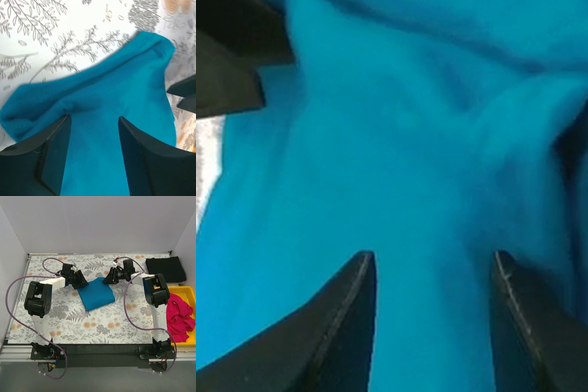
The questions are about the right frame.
* **the point at (x=379, y=105) distance to camera:** 7in
* **additional distance the point at (x=434, y=370) beyond the point at (x=519, y=363):** 3in
* **closest between the point at (x=481, y=172) and the point at (x=392, y=87):** the point at (x=481, y=172)
* **the cloth at (x=404, y=136) camera distance:** 7in
* **distance camera to the point at (x=267, y=210):** 10in
